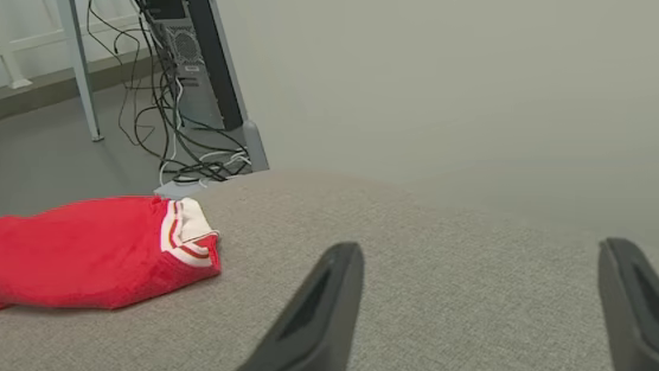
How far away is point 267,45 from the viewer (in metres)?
1.13

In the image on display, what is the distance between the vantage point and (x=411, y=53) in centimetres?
86.0

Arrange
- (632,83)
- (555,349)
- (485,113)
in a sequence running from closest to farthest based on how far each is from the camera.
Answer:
1. (555,349)
2. (632,83)
3. (485,113)

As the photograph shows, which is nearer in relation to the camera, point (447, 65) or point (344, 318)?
point (344, 318)

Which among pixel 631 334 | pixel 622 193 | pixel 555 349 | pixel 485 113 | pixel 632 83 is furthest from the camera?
pixel 485 113

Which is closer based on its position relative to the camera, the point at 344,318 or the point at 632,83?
the point at 344,318

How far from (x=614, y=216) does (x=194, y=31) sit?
148.1 cm

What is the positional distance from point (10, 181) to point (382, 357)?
6.331ft

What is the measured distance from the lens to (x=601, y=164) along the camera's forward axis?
68.3cm

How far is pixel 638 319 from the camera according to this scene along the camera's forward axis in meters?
0.08

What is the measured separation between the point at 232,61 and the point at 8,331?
2.777 ft

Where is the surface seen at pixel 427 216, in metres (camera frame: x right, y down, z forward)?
(0.082, 0.027, 0.501)

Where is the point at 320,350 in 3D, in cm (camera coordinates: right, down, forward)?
(-0.1, 2.3, 8.3)

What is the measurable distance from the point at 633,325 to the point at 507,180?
2.519 feet

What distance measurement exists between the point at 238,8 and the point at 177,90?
975mm

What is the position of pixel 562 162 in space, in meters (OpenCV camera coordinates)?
(0.301, -0.031, 0.729)

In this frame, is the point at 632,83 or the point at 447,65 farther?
the point at 447,65

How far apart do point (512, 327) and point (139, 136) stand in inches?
79.73

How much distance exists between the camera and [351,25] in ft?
3.06

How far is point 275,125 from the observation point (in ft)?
4.00

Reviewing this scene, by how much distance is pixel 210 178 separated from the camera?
1.68 m

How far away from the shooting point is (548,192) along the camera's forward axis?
0.77 meters

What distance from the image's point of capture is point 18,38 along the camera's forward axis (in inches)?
106.05
